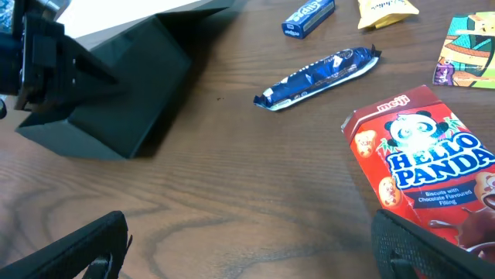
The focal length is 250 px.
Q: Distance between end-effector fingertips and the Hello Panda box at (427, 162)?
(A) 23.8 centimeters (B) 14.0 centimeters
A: B
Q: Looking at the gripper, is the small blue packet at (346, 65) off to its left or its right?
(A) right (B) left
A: A
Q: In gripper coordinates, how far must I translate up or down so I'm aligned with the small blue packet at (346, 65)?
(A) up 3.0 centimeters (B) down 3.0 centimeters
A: A
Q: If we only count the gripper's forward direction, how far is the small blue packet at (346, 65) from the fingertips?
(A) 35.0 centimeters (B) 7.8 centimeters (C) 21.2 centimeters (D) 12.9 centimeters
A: C
